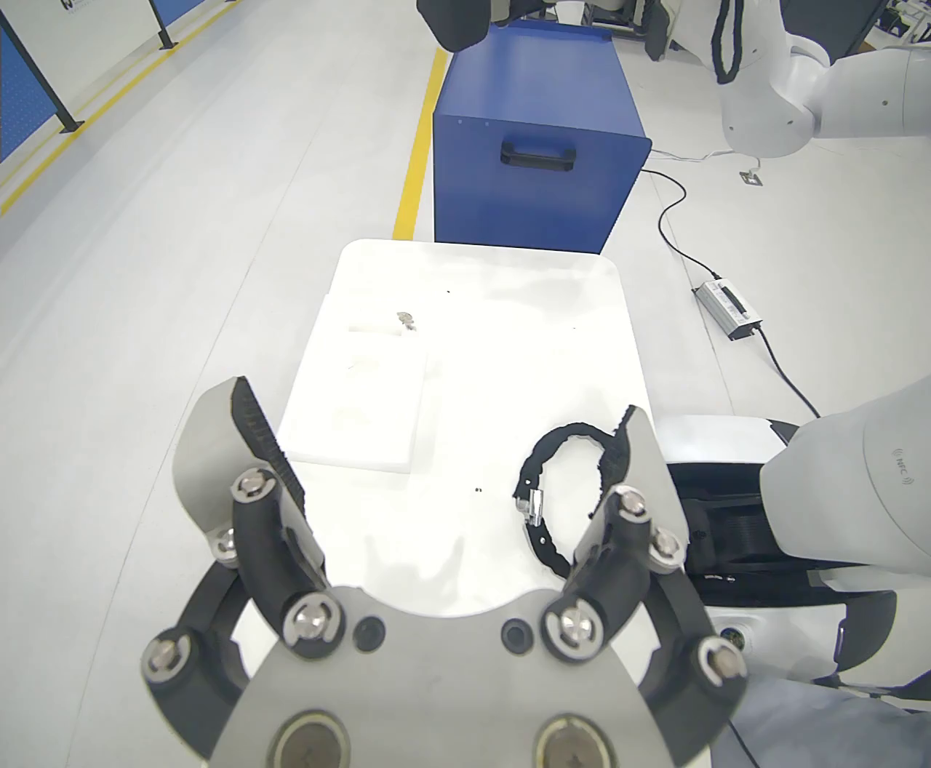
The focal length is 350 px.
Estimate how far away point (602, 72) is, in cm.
75.3
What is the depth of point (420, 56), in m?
2.658
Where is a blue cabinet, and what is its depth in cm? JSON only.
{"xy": [539, 160], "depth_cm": 63.8}
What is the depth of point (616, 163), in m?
0.642
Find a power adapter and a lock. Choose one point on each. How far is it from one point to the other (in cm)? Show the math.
Power adapter: pixel (729, 310), depth ≈ 142.4 cm
Lock: pixel (535, 508), depth ≈ 47.3 cm
Difference across the image ≈ 119.2 cm
Depth difference = 142.4 - 47.3 = 95.1 cm
Straight-line distance = √(difference across the image² + depth difference²) = √(119.2² + 95.1²) = 152.5 cm
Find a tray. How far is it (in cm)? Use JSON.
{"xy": [355, 423], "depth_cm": 52.6}
